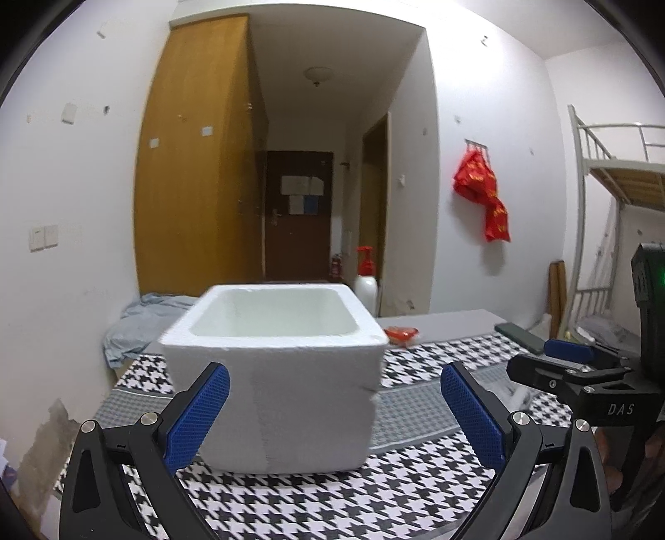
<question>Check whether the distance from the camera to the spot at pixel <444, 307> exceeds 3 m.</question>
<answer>no</answer>
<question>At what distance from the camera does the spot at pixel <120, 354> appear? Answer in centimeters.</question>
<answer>84.8</answer>
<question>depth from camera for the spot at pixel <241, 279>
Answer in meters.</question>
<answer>2.073</answer>
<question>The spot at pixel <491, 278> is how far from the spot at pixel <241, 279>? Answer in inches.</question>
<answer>77.5</answer>
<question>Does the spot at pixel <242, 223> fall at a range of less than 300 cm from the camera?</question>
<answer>yes</answer>
